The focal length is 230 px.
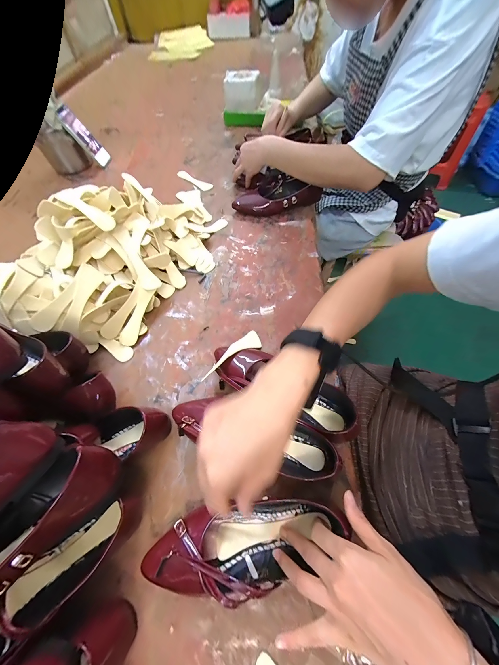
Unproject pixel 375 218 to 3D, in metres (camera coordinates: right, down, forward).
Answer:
(0.388, -0.349, 0.701)

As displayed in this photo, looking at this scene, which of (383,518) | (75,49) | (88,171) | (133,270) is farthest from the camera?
(75,49)

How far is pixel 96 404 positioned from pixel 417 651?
1.402ft

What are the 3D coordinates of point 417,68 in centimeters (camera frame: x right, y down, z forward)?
(29.0, -45.7, 39.5)

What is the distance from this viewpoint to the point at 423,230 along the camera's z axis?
1.279m

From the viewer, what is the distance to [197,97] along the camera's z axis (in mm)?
993

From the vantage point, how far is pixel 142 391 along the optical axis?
400mm

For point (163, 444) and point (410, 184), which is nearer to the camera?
point (163, 444)

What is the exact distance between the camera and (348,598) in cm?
19.8

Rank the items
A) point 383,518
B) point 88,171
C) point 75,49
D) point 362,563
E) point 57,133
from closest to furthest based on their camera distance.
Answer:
point 362,563
point 383,518
point 57,133
point 88,171
point 75,49

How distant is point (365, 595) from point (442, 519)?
0.547 feet

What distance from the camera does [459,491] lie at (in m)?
0.272

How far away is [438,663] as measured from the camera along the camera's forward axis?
16.4 centimetres

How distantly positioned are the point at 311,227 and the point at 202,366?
455mm

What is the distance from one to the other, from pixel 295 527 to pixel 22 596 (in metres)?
0.309

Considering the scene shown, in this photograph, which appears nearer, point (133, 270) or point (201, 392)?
point (201, 392)

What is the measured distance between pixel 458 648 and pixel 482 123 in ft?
8.530

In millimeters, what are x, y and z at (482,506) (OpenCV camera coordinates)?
(259, 193, 254)

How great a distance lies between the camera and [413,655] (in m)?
0.171

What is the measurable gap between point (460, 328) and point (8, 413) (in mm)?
665

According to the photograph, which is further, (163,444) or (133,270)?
(133,270)

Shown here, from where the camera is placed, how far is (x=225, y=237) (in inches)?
23.14

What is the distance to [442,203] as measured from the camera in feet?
5.534
